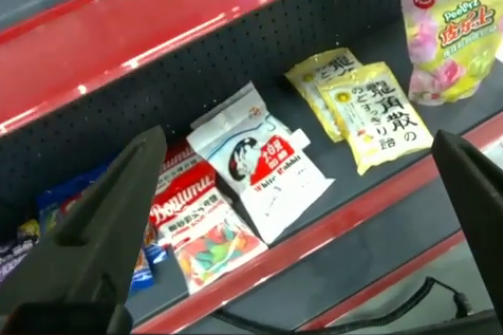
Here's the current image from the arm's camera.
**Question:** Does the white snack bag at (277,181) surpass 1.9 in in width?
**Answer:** Yep.

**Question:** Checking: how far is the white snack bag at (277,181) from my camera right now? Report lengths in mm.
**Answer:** About 525 mm.

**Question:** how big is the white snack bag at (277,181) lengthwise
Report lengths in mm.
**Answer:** About 211 mm.

